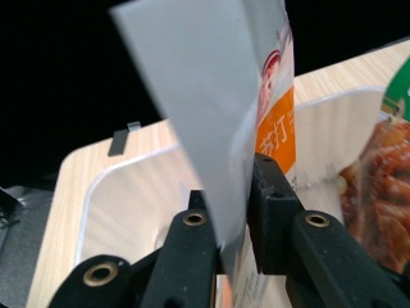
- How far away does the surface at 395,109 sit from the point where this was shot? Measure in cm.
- It's roughly 17.4 centimeters from the lens.
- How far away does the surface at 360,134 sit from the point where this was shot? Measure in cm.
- It's roughly 22.9 centimeters from the lens.
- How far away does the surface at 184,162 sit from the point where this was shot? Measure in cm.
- It's roughly 22.3 centimeters from the lens.
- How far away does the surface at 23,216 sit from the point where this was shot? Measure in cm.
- It's roughly 123.9 centimeters from the lens.
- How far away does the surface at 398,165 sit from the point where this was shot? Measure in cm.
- It's roughly 16.1 centimeters from the lens.
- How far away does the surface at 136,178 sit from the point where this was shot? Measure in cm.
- It's roughly 22.7 centimeters from the lens.
